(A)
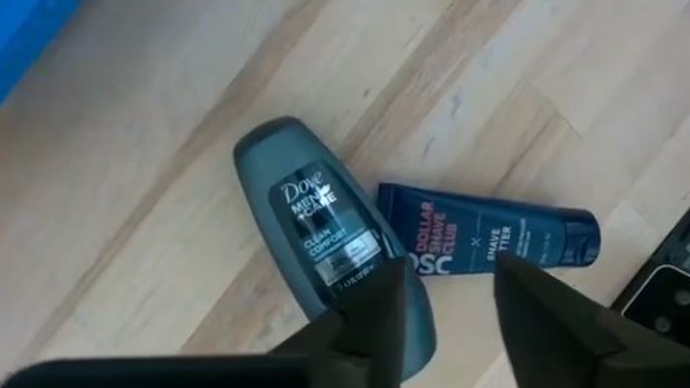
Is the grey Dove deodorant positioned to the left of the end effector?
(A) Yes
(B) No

A

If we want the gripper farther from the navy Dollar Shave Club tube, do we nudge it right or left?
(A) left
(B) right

A

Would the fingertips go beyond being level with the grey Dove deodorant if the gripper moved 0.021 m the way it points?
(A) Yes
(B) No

B

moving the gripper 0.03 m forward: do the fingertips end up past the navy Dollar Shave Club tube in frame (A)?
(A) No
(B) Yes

A

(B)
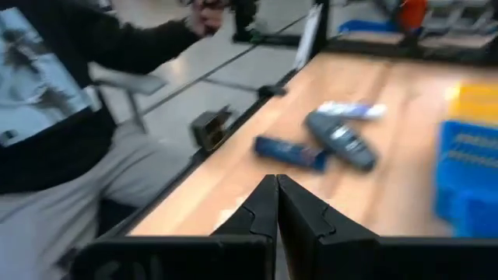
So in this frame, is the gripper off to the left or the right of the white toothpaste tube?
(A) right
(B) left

B

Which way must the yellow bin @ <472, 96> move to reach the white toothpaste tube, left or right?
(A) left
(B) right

A

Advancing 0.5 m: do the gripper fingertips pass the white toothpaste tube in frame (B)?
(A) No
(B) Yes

B

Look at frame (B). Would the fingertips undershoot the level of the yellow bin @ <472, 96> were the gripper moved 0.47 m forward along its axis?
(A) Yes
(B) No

B

